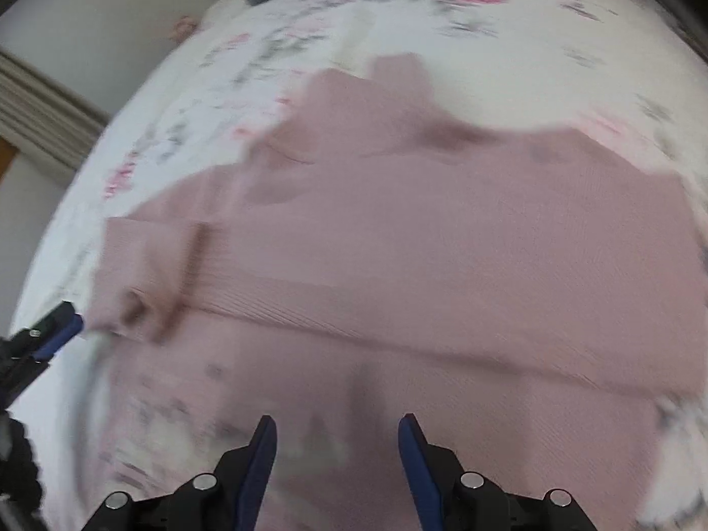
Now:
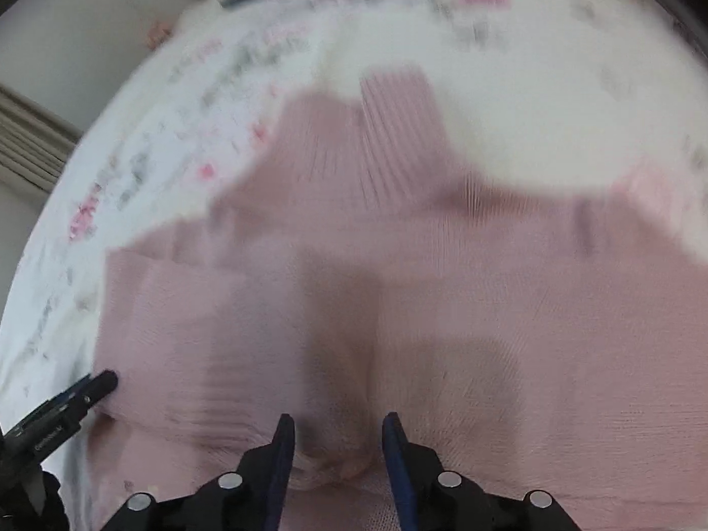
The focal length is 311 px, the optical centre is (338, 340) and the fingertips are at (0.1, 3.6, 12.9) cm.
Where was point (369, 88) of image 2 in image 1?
[379, 69]
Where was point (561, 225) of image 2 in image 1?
[531, 156]
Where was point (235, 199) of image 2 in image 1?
[266, 142]
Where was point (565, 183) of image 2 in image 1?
[538, 130]
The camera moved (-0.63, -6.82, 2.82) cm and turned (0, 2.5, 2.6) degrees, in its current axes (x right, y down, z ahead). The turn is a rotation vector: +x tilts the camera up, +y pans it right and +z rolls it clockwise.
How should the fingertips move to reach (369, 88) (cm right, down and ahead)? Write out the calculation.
In image 1: (379, 69)
Lens distortion: too large to triangulate
Depth: about 18.6 cm
Right of the camera: about 2.5 cm
Down from the camera: about -20.0 cm
From the fingertips = (right, down, depth) - fingertips = (2.5, -20.0, 18.6) - (0.1, 3.6, 12.9) = (2.4, -23.6, 5.7) cm
Would the fingertips close on that exact spot? no
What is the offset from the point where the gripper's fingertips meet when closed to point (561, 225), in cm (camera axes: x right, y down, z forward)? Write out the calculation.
In image 1: (531, 156)
Lens distortion: too large to triangulate
Depth: about 13.2 cm
Right of the camera: about 12.5 cm
Down from the camera: about -6.4 cm
From the fingertips = (right, down, depth) - fingertips = (12.5, -6.4, 13.2) - (0.1, 3.6, 12.9) = (12.4, -10.0, 0.3) cm
Would the fingertips close on that exact spot? no
